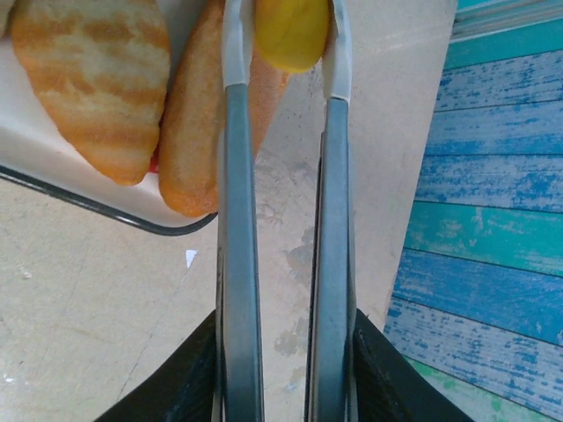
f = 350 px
### How far from the camera would you say the tray near (88,209) is?
A) 88.6 centimeters
B) 40.3 centimeters
C) 18.3 centimeters
D) 194.6 centimeters
C

### Give the depth of the yellow bread near (290,31) relative to the camera.
A) 11.2 centimeters
B) 7.7 centimeters
C) 23.3 centimeters
D) 16.1 centimeters
A

### In terms of distance from the camera, does the spot at pixel (115,205) exceed the spot at pixel (225,203)?
A) Yes
B) No
A

### I want the one farther from the camera, the spot at pixel (362,262) or the spot at pixel (447,276).
A) the spot at pixel (362,262)
B) the spot at pixel (447,276)
B

### Along the viewing direction, how far away is the spot at pixel (535,160)?
A) 47.3 centimeters
B) 23.7 centimeters
C) 94.2 centimeters
D) 187.8 centimeters
A

### What's the camera depth reading for the spot at pixel (361,265)?
A) 71.5 centimeters
B) 42.2 centimeters
C) 24.9 centimeters
B

### Let me know the depth of the spot at pixel (16,273).
A) 31.4 centimeters
B) 99.1 centimeters
C) 17.7 centimeters
D) 55.8 centimeters
C

